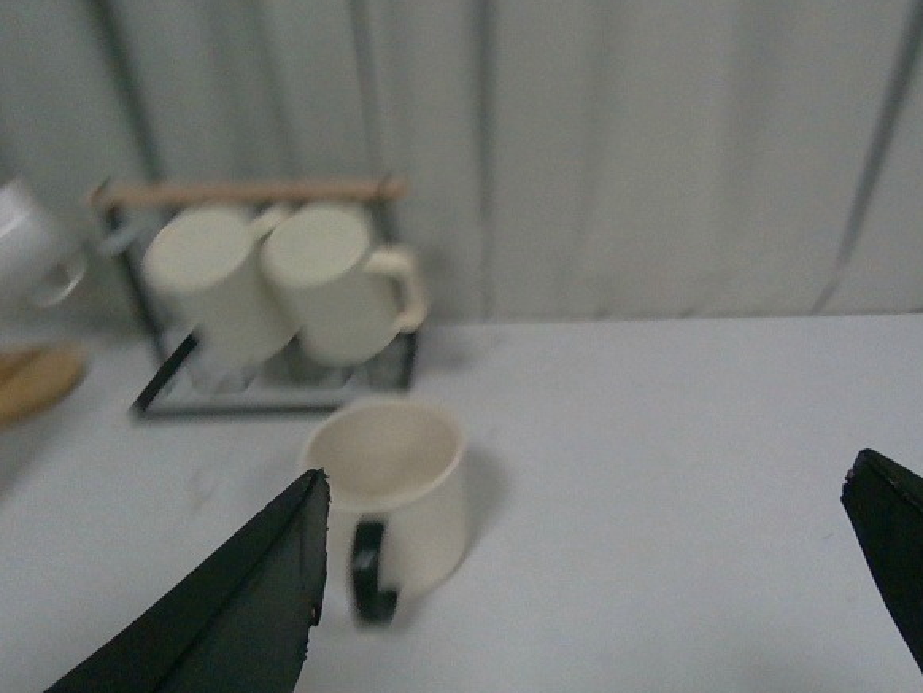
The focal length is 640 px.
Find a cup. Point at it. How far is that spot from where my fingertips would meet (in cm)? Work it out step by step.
Where the fingertips would meet: pixel (558, 472), depth ≈ 10.0 cm
Cup: pixel (390, 453), depth ≈ 43.0 cm
Forward = object depth - fingertip depth = 43.0 - 10.0 = 33.0 cm
Right of the fingertips ≈ -8.9 cm
Down from the fingertips ≈ 6.2 cm
Straight-line distance = √(forward² + right² + down²) = √(33.0² + (-8.9)² + 6.2²) = 34.7 cm
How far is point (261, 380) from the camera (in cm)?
55.5
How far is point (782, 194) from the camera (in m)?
0.558
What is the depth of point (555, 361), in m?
0.590
